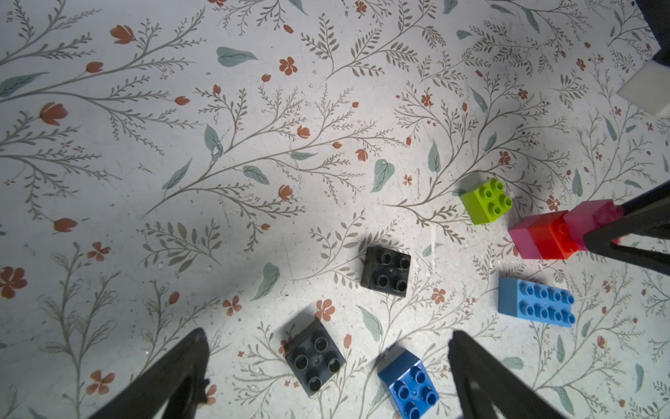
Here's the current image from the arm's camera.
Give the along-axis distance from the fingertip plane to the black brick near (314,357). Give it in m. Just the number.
0.037

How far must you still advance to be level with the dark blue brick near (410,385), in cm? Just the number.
3.7

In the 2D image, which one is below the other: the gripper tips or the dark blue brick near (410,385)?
the dark blue brick near (410,385)

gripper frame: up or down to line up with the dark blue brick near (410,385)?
down

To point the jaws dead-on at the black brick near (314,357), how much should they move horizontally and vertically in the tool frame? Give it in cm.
left 1.4, down 6.7

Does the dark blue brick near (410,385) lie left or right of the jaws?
right

